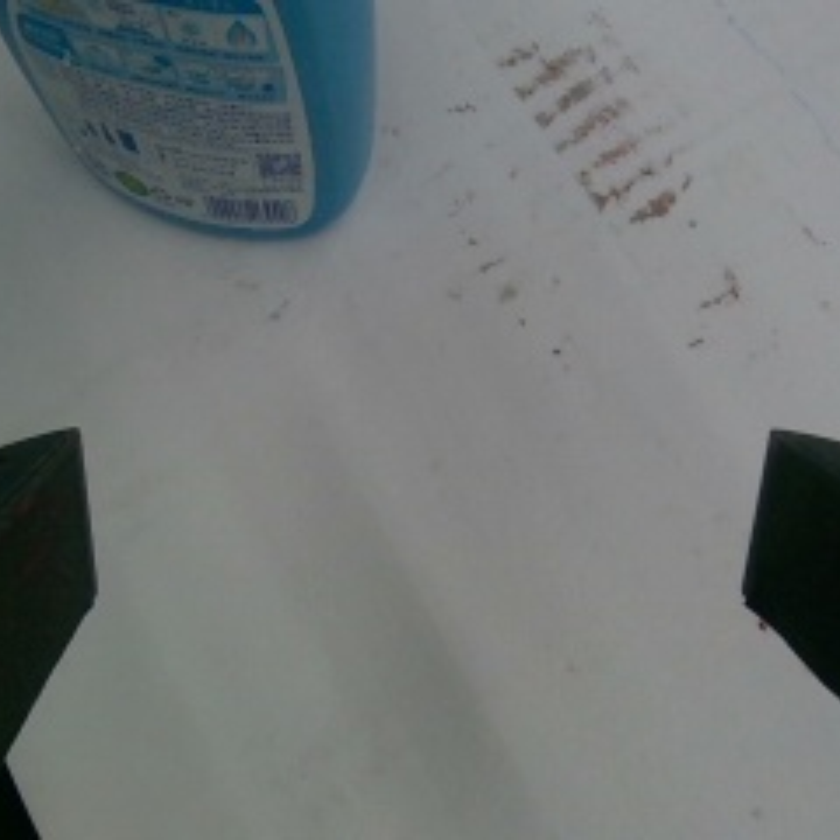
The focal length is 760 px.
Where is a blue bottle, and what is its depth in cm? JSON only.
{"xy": [208, 96], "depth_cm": 17.3}
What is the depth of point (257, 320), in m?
0.223
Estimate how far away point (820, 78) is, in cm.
24.1
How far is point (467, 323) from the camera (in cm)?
22.2
